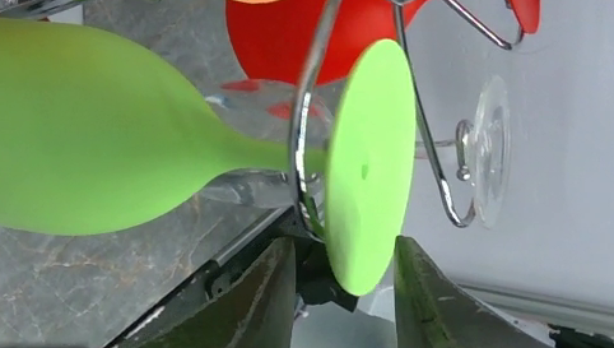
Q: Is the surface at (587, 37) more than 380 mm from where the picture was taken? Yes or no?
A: Yes
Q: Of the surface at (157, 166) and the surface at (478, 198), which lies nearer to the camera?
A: The surface at (157, 166)
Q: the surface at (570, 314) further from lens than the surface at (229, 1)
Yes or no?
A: Yes
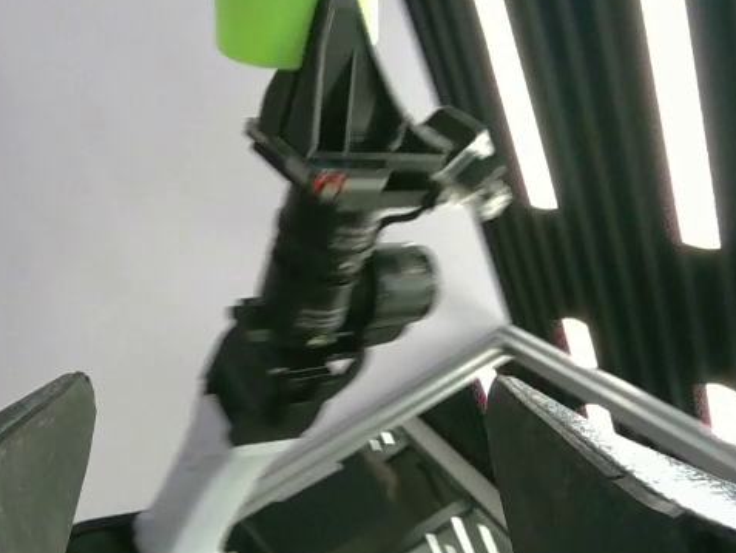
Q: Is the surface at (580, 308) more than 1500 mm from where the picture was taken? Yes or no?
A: Yes
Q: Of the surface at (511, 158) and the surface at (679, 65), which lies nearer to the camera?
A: The surface at (679, 65)
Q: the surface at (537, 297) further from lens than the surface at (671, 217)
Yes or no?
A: Yes
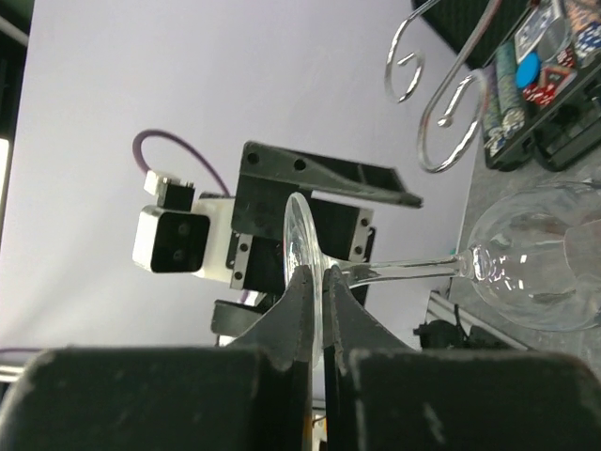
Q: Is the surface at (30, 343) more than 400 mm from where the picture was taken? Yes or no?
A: Yes
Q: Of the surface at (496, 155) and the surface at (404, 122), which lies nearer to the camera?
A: The surface at (496, 155)
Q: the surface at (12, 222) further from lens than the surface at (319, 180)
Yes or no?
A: Yes
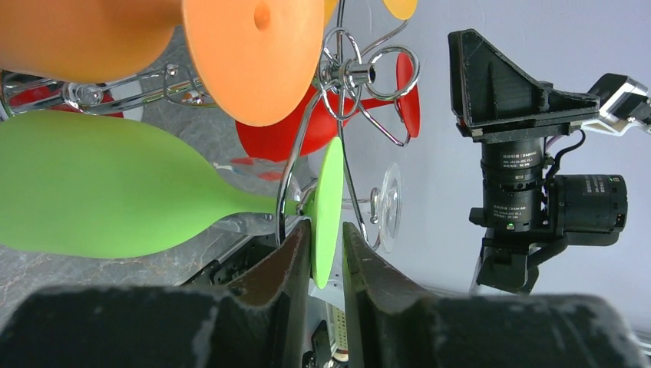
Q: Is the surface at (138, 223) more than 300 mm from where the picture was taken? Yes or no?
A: No
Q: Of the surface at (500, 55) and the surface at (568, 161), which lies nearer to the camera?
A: The surface at (500, 55)
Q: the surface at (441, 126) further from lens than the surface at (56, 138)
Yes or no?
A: Yes
